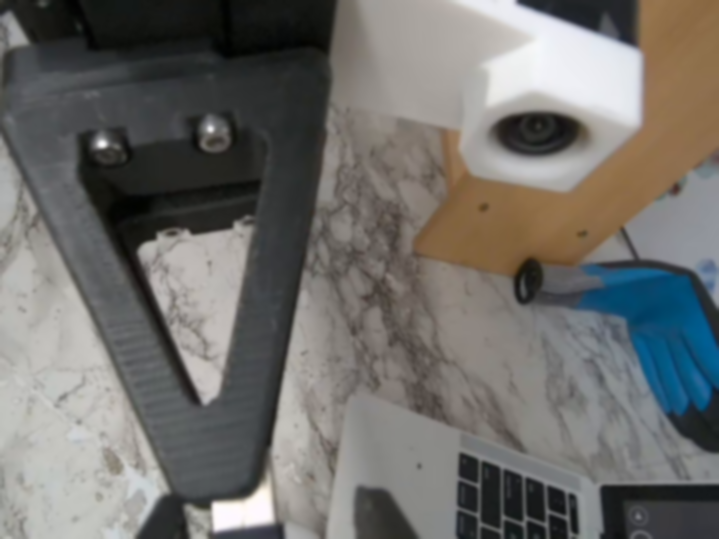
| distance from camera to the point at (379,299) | 17 inches |
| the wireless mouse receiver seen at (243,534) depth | 3 inches |
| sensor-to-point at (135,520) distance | 12 inches |
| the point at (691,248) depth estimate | 24 inches |
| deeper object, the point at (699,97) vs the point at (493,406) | The point at (493,406) |
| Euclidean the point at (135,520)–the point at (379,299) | 10 inches |
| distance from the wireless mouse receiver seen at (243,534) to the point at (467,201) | 15 inches |
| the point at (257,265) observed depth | 3 inches |
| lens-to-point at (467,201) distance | 17 inches |
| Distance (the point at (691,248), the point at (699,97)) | 11 inches |
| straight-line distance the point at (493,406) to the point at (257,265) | 16 inches |
